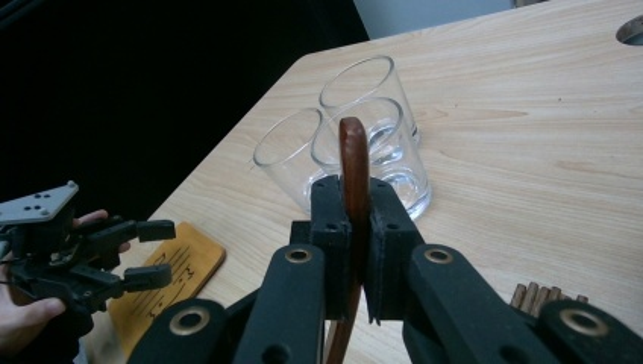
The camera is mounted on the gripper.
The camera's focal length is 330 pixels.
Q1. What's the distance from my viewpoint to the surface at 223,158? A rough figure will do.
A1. 55 centimetres.

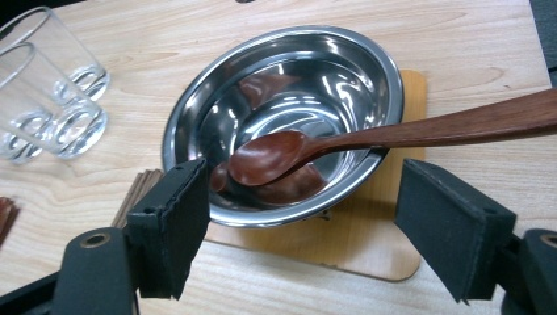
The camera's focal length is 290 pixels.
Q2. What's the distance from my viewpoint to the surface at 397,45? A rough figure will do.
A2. 22 centimetres.

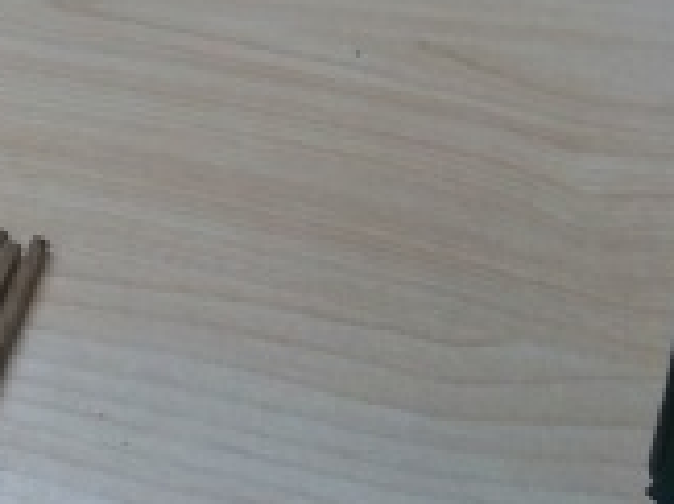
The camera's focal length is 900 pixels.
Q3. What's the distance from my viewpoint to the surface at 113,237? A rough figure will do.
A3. 23 centimetres.

